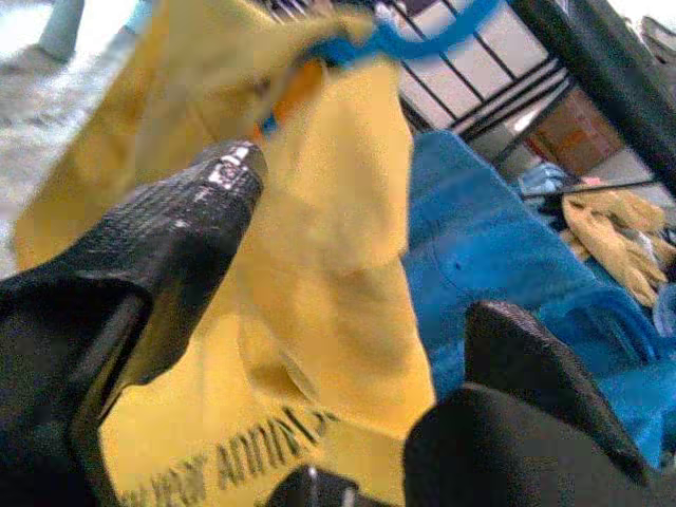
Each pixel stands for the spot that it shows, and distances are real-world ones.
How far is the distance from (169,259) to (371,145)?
78 millimetres

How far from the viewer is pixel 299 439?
5.70 inches

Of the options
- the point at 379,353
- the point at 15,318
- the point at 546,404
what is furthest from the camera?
the point at 379,353

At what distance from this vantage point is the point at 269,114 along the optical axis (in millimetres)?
137

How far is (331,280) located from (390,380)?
36mm

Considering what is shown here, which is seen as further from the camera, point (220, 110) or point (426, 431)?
point (220, 110)

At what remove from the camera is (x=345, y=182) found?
0.125 metres

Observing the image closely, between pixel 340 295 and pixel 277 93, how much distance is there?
0.066 meters

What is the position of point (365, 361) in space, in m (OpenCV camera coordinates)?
(0.008, 0.035, 0.131)

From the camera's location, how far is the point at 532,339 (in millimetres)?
85

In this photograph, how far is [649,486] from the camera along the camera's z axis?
61 millimetres

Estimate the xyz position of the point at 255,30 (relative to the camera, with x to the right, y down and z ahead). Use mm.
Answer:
(-26, -68, 134)

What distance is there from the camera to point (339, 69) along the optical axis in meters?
0.125

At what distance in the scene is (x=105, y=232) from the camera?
0.198 feet

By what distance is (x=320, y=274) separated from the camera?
0.128 metres

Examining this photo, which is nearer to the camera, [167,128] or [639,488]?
[639,488]

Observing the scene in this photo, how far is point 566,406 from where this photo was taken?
0.238 feet

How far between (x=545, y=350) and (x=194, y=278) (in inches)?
2.56

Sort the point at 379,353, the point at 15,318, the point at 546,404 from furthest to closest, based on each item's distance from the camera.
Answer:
the point at 379,353
the point at 546,404
the point at 15,318

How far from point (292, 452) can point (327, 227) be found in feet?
0.267

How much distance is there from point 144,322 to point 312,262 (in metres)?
0.072

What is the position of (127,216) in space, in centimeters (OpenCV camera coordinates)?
(-3.1, -0.5, 6.3)

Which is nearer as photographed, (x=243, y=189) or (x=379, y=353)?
(x=243, y=189)
